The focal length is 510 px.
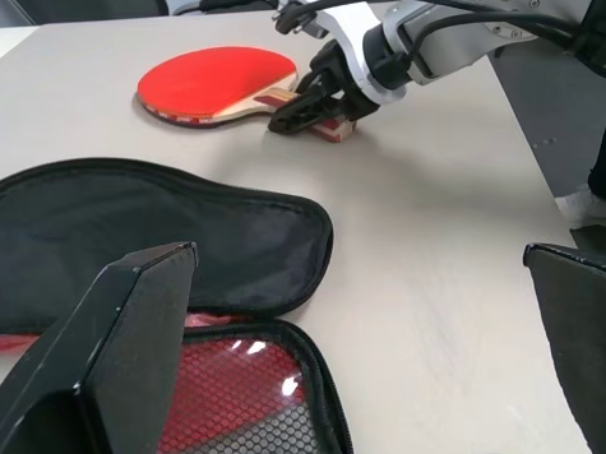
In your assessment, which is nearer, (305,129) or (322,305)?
(322,305)

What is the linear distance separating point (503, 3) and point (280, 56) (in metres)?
0.281

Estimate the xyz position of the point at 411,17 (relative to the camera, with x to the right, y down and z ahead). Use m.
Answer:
(0.072, -0.140, 0.326)

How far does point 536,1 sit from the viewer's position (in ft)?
0.909

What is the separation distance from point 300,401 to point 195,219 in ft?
0.509

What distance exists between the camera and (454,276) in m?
0.289

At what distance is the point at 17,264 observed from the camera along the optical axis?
320mm

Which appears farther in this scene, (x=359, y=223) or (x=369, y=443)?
(x=359, y=223)

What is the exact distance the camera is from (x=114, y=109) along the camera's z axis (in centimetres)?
48.4

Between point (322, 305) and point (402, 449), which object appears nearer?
point (402, 449)

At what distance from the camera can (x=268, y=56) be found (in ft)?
1.727

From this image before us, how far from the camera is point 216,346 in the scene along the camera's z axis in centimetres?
25.6

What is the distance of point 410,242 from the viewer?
1.025 feet

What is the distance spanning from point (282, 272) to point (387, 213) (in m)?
0.086

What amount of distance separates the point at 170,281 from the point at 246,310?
0.591 feet

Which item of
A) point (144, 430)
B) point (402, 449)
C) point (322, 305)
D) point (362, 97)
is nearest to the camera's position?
point (144, 430)

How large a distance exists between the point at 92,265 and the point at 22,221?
79mm

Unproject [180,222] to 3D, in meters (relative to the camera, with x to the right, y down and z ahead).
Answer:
(-0.082, -0.003, 0.341)

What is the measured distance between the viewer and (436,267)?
0.968 feet

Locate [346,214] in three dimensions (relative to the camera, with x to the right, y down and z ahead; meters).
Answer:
(0.029, -0.008, 0.337)

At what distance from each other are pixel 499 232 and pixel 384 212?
74 millimetres

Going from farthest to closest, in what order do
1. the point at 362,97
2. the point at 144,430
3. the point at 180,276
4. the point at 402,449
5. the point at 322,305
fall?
1. the point at 362,97
2. the point at 322,305
3. the point at 402,449
4. the point at 180,276
5. the point at 144,430

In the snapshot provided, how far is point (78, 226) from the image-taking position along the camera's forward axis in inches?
13.59
